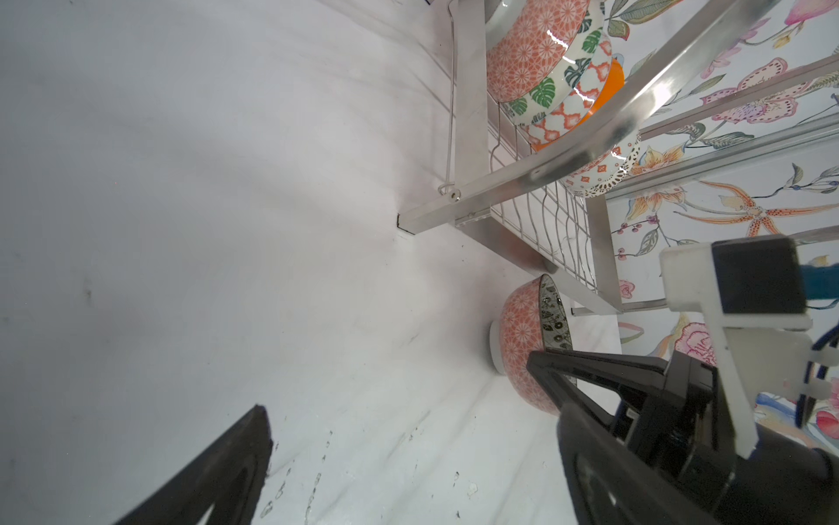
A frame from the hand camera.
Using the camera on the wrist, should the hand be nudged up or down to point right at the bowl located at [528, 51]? Up, in the camera frame.
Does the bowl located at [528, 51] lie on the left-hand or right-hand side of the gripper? Should be right.
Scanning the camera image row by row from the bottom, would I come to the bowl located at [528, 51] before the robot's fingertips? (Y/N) N.
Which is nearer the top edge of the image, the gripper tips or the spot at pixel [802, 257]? The spot at pixel [802, 257] is nearer the top of the image than the gripper tips.
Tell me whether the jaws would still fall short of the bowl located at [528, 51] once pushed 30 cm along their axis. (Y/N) N.
